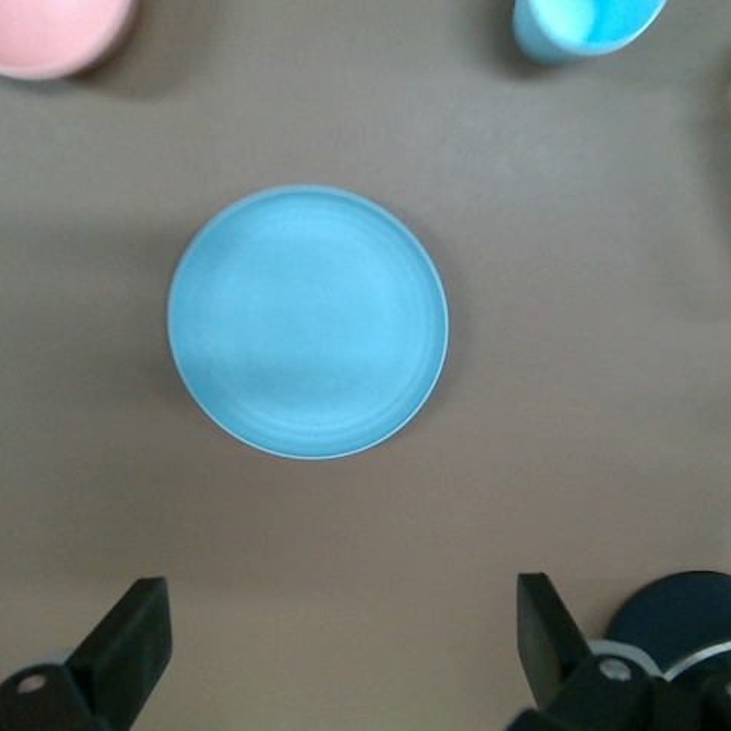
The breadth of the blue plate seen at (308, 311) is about 8.0 in.
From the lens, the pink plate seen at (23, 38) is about 14.6 in away.
